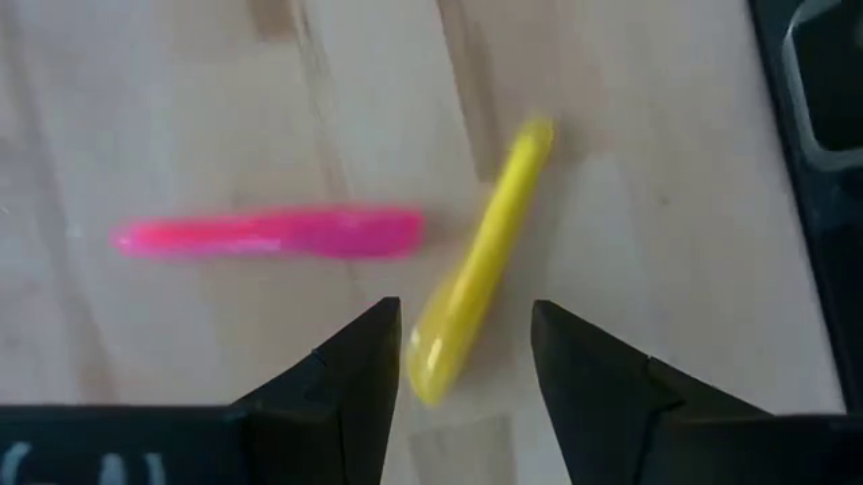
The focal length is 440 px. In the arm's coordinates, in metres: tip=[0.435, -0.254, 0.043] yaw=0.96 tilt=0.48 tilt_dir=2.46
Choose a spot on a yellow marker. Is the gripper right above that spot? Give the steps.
Yellow marker: pixel (480, 263)
Going straight down, the gripper lands at: (469, 321)
Gap right in the image ~ 0.004 m
Gap up in the image ~ 0.016 m
Image right, in the arm's axes = (cos(yaw), sin(yaw)) = (cos(0.96), sin(0.96)) = (0.574, 0.819)
Image up, in the arm's axes = (-sin(yaw), cos(yaw)) = (-0.819, 0.574)
Move = gap right * image right + gap up * image up = 0.004 * (0.574, 0.819) + 0.016 * (-0.819, 0.574) = (-0.011, 0.012) m
New position = tip + move = (0.435, -0.254) + (-0.011, 0.012) = (0.424, -0.242) m
Distance to move = sqrt((-0.011)**2 + 0.012**2) = 0.016 m
Lined up (within 0.02 m)? 0.016 < 0.02, so yes
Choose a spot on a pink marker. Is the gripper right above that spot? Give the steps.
Pink marker: pixel (270, 232)
Going straight down, the gripper lands at: (469, 321)
Gap right in the image ~ -0.057 m
Gap up in the image ~ 0.025 m
Image right, in the arm's axes = (cos(yaw), sin(yaw)) = (cos(0.96), sin(0.96)) = (0.574, 0.819)
Image up, in the arm's axes = (-sin(yaw), cos(yaw)) = (-0.819, 0.574)
Move = gap right * image right + gap up * image up = -0.057 * (0.574, 0.819) + 0.025 * (-0.819, 0.574) = (-0.053, -0.032) m
New position = tip + move = (0.435, -0.254) + (-0.053, -0.032) = (0.382, -0.286) m
Distance to move = sqrt((-0.053)**2 + (-0.032)**2) = 0.062 m
Lined up (within 0.02 m)? 0.062 >= 0.02, so no
